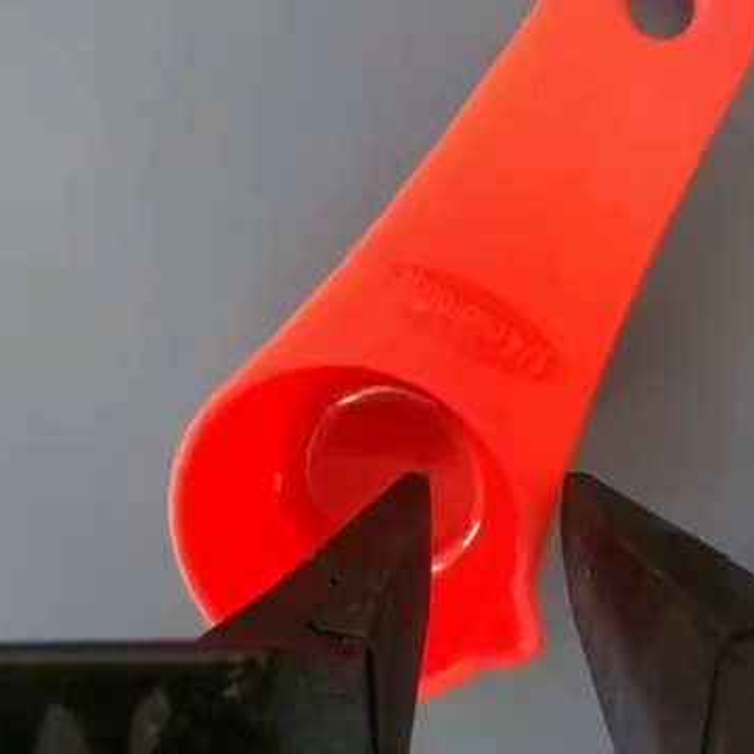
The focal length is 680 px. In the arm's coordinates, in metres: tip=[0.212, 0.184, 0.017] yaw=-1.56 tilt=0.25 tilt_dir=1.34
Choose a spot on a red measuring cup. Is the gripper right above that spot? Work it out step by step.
Red measuring cup: at (426, 373)
Where the gripper would land: (498, 502)
Offset right in the image ≈ -0.011 m
Offset up in the image ≈ 0.021 m
Image right, in the arm's axes = (cos(yaw), sin(yaw)) = (cos(-1.56), sin(-1.56)) = (0.011, -1.000)
Image up, in the arm's axes = (-sin(yaw), cos(yaw)) = (1.000, 0.011)
Move = offset right × image right + offset up × image up = -0.011 × (0.011, -1.000) + 0.021 × (1.000, 0.011) = (0.021, 0.011) m
New position = tip + move = (0.212, 0.184) + (0.021, 0.011) = (0.233, 0.195) m
Distance to move = √(0.021² + 0.011²) = 0.024 m
Lined up (within 0.02 m)? 0.024 ≥ 0.02, so no
